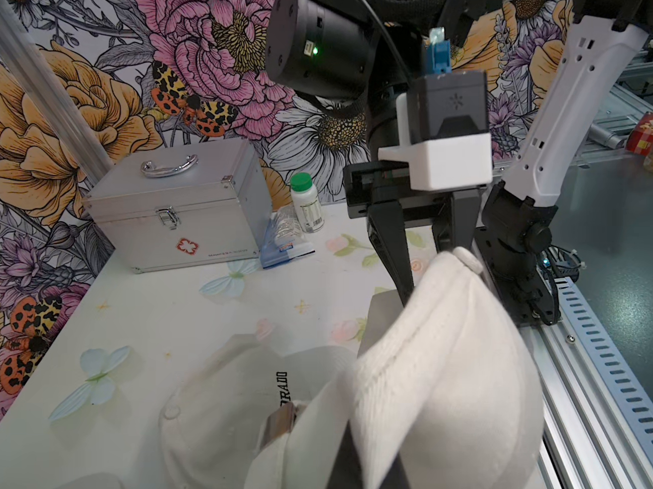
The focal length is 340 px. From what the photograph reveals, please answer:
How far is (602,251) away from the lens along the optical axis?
1.655ft

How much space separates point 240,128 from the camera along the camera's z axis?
0.727 m

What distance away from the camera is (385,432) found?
2.89 inches

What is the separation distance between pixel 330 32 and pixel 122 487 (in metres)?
0.515

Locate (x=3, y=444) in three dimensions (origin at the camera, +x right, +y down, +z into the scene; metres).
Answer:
(-0.427, 0.254, 0.521)

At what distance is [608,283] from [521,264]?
0.143 meters

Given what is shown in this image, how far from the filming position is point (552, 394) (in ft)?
1.267

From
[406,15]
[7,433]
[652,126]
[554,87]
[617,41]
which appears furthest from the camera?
[652,126]

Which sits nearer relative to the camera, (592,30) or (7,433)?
(592,30)

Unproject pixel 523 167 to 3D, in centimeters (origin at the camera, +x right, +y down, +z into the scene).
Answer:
(25.4, -9.3, 40.4)

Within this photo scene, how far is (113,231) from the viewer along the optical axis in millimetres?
648

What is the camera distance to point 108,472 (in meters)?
0.458

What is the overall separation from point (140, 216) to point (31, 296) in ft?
0.698

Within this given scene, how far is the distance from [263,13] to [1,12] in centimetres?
41.0

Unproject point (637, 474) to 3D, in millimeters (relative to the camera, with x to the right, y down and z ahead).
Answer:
(325, 226, 313)

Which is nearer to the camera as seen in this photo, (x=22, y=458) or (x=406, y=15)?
(x=406, y=15)

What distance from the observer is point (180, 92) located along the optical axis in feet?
2.255

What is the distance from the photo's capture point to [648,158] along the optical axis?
599 millimetres

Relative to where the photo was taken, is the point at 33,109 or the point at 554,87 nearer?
the point at 554,87

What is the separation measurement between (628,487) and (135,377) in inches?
25.00

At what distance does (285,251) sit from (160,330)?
23.5cm

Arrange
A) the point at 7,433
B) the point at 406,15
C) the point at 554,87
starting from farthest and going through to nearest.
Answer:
the point at 7,433 → the point at 554,87 → the point at 406,15

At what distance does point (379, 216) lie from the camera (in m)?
0.221
